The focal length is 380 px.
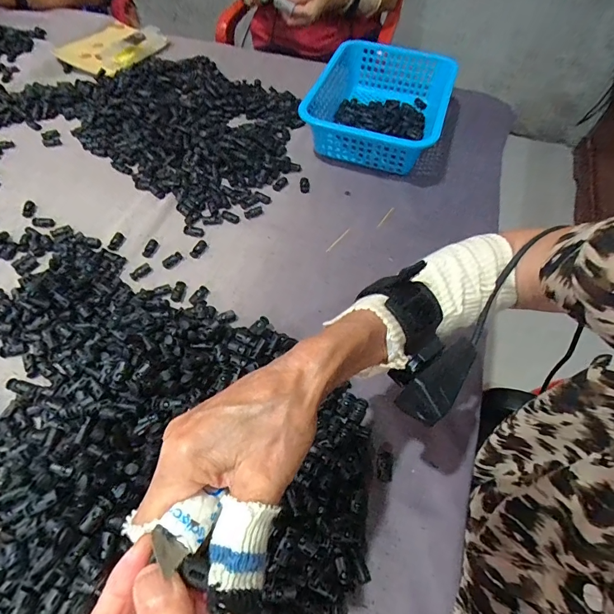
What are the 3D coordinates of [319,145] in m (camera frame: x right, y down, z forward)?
(0.020, -0.272, 0.641)

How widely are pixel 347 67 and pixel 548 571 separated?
2.666ft

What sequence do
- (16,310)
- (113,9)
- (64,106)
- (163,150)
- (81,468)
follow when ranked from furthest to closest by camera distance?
(113,9) > (64,106) > (163,150) > (16,310) > (81,468)

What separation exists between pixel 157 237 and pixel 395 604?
50.5 cm

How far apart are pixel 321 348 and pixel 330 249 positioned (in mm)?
349

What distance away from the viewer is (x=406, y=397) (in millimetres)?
260

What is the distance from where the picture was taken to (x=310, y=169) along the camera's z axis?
63.5cm

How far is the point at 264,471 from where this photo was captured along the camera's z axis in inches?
6.80

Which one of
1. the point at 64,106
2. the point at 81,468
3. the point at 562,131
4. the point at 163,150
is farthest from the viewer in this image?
the point at 562,131

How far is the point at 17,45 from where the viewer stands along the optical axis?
2.634ft

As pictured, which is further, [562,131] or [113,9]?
[562,131]

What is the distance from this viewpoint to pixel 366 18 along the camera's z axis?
0.971m

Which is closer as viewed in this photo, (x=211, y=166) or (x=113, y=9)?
(x=211, y=166)

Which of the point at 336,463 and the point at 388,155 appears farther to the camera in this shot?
the point at 388,155

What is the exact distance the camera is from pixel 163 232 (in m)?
0.551

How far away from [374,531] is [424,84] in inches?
29.51

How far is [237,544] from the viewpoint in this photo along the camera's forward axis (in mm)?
161

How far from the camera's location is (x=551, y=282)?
260 mm

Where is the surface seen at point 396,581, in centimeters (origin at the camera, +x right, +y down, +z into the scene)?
(7.9, 24.1, 33.4)

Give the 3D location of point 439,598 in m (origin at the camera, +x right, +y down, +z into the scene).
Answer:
(0.114, 0.250, 0.327)

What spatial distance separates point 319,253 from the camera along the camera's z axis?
54.3cm

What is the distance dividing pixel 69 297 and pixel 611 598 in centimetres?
54.7

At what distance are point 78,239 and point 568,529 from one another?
61.6 centimetres
